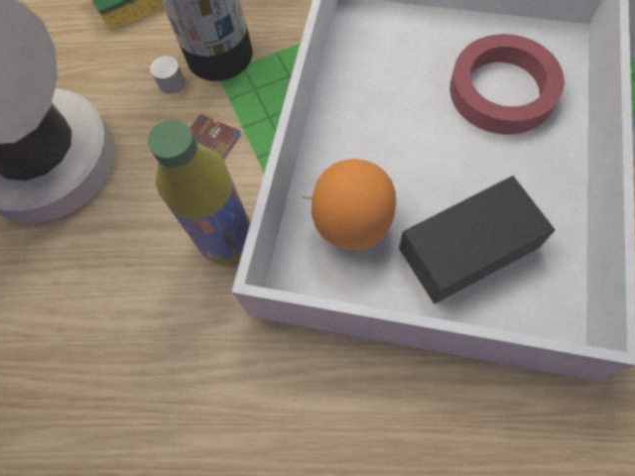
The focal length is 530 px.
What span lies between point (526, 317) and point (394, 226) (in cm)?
14.3

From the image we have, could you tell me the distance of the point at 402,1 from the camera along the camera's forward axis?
1.990 feet

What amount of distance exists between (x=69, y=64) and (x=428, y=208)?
435mm

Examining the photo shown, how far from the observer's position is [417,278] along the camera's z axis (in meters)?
0.477

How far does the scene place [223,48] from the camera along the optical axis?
542mm

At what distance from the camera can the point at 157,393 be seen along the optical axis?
0.455 m

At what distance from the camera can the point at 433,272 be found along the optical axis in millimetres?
436

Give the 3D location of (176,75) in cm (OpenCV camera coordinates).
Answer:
(-15.0, -17.2, 56.3)

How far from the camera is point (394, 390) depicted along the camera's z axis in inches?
17.49

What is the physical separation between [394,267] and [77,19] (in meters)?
0.480

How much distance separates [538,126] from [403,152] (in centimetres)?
14.1

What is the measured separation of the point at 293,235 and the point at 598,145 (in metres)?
0.301

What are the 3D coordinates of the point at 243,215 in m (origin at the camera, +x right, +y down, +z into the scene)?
(-0.064, -0.019, 0.458)

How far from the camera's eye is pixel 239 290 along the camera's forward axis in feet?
1.338

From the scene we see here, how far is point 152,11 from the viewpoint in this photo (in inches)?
24.61

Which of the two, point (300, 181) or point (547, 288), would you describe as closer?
point (547, 288)

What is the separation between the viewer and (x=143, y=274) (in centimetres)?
49.9

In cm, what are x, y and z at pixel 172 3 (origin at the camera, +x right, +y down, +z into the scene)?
(-13.4, -21.7, 49.0)

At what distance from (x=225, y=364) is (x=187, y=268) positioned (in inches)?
3.93

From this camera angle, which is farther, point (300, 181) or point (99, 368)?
point (300, 181)
